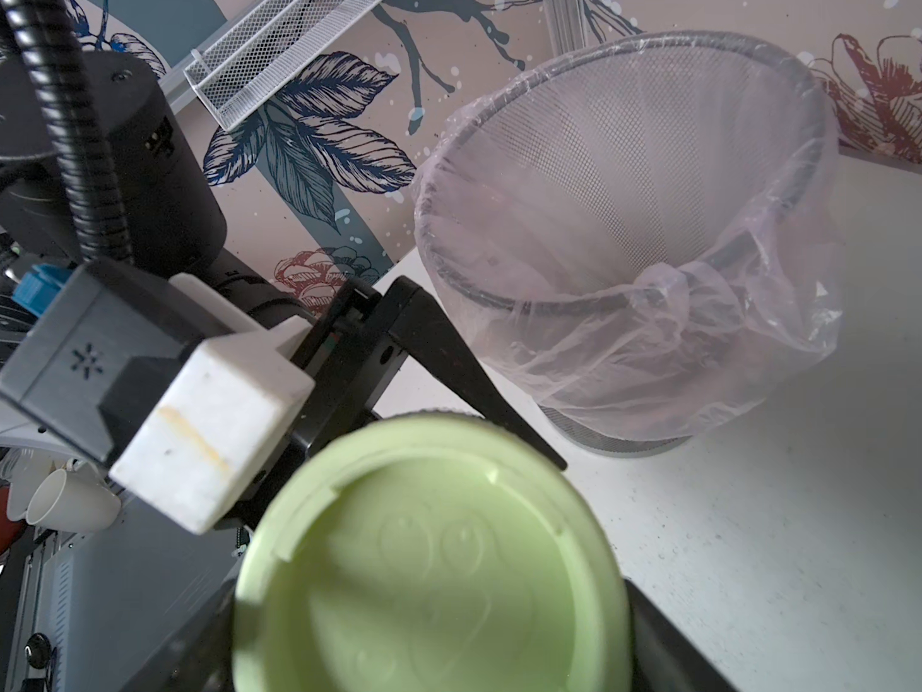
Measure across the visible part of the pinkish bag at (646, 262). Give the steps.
Physical span ≈ 27.8 cm
Edges: (590, 48), (693, 436)
Span in the image = √((693 - 590)² + (436 - 48)²) = 401 px
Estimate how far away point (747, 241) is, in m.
0.195
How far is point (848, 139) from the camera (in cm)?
51.0
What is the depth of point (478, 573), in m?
0.094
